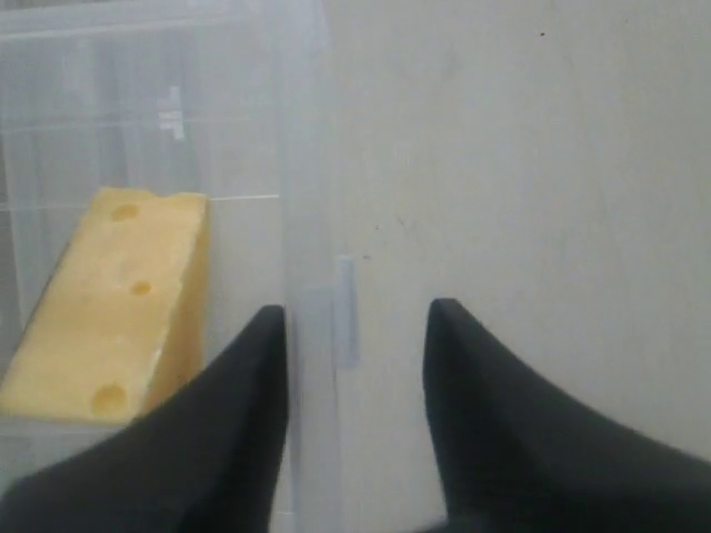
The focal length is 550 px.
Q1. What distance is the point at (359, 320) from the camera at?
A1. The depth of the point at (359, 320) is 31.1 centimetres.

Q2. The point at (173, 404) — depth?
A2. From the lens, the point at (173, 404) is about 8.3 centimetres away.

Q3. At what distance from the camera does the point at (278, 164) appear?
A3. From the viewpoint of this photo, the point at (278, 164) is 32.0 centimetres away.

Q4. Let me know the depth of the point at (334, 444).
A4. The distance between the camera and the point at (334, 444) comes out to 31.1 centimetres.

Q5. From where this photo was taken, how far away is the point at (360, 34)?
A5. Relative to the camera, the point at (360, 34) sits at a depth of 31.6 centimetres.

